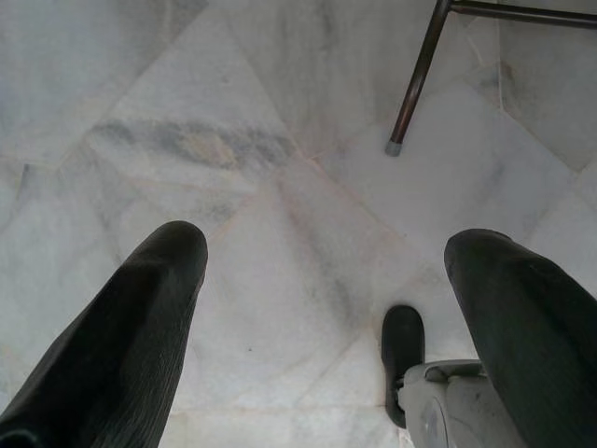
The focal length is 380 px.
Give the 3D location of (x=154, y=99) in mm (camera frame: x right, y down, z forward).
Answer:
(-275, -234, 710)

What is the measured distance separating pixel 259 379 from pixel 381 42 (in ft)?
2.069

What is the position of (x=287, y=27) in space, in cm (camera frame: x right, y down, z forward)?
(-2.5, -36.4, 70.0)

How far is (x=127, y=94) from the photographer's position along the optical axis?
0.716 m

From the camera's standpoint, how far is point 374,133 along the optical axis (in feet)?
2.191

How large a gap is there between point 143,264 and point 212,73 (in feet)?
2.309

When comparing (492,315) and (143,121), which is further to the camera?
(143,121)

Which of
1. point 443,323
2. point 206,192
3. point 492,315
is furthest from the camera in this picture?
point 206,192

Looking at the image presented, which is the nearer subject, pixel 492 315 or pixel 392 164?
pixel 492 315

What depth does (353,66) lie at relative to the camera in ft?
2.242

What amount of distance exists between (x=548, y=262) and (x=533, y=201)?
66.3cm

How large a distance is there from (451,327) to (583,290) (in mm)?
614

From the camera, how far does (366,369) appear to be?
631 millimetres

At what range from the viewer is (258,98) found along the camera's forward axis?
0.692 metres

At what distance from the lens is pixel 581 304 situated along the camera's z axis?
6.4cm

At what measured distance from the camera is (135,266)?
76 millimetres

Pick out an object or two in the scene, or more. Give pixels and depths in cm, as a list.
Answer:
- white marble floor (232, 120): 69.3 cm

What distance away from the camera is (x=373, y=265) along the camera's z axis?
0.646 meters
